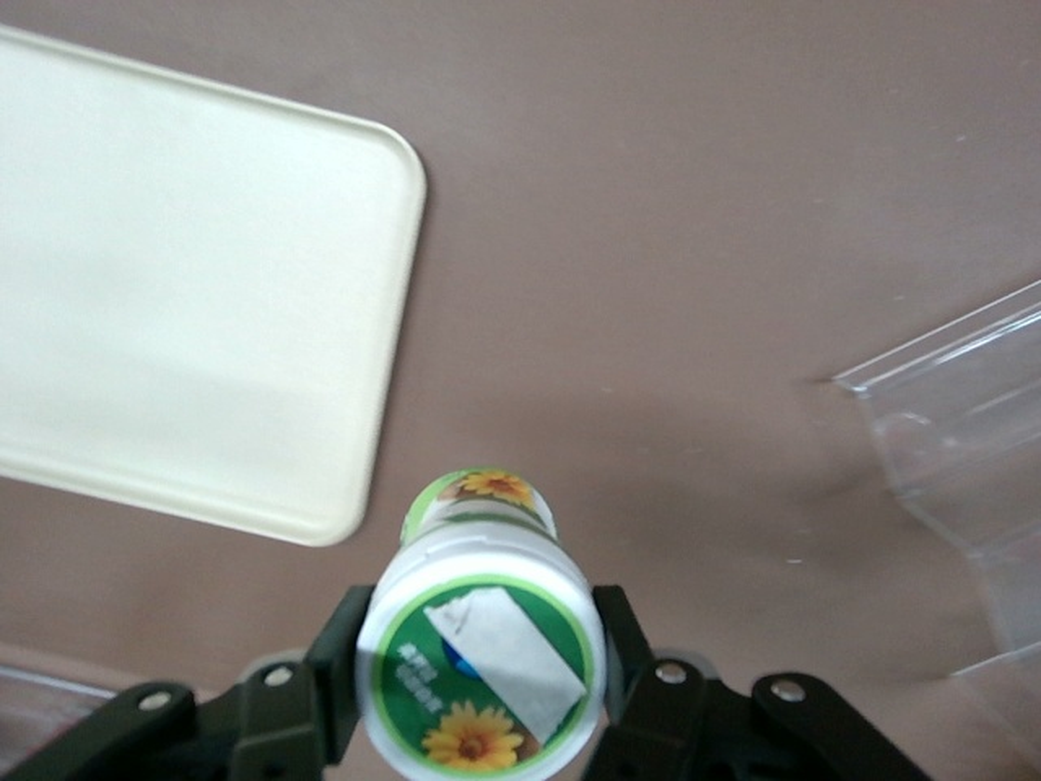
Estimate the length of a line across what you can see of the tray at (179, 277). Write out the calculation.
Physical span ≈ 27.5 cm
Opposite edges: (130, 504), (222, 85)
Span in pixels = √((222 − 130)² + (504 − 85)²) = 429 px
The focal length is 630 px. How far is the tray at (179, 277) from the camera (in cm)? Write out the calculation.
Distance = focal length × physical span / span in pixels = 630 × 27.5 / 429 = 40.4 cm
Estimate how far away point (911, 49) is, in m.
0.354
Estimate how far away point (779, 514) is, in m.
0.415
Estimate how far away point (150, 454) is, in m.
0.410
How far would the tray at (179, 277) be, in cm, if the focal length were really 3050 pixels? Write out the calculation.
Distance = focal length × physical span / span in pixels = 3050 × 27.5 / 429 = 195.5 cm
